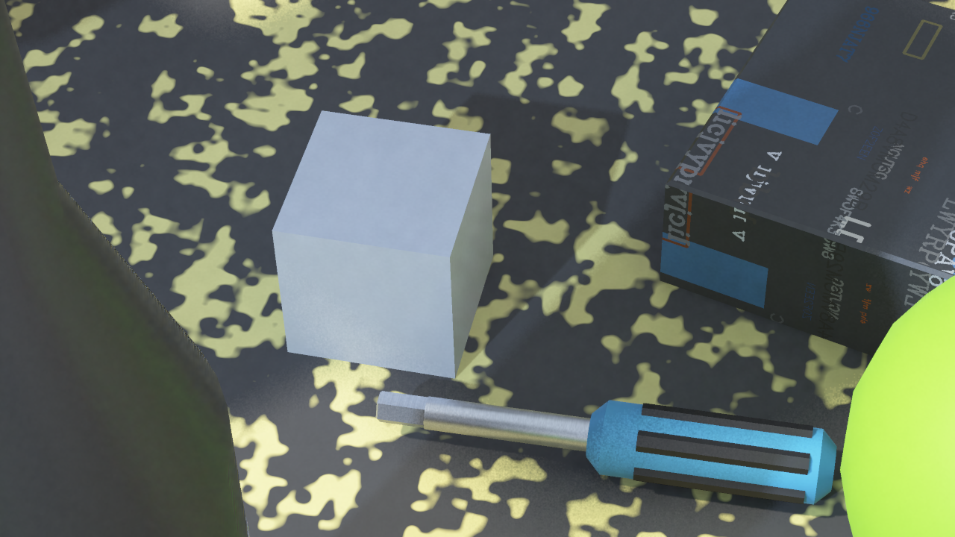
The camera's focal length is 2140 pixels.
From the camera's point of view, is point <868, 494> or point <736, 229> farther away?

Point <736, 229>.

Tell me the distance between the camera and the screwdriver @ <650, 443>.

419 mm.

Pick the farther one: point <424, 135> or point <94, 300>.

Point <424, 135>.

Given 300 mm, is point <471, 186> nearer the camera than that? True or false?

False.

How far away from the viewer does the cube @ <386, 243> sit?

427 mm.

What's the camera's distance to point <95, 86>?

518 mm.

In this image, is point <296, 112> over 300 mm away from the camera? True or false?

True.

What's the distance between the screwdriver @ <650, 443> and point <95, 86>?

178 mm.

